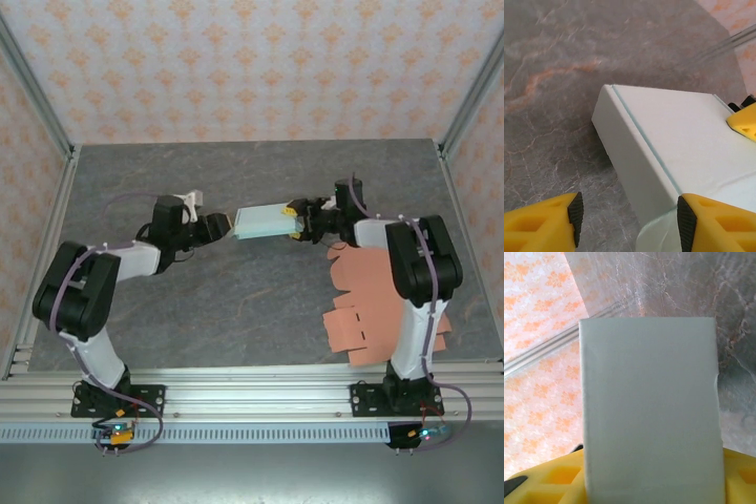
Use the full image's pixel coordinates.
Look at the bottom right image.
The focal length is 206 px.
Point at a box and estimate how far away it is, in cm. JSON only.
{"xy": [650, 410], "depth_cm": 6.1}
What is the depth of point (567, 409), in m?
0.727
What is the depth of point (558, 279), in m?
0.471
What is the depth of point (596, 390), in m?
0.061
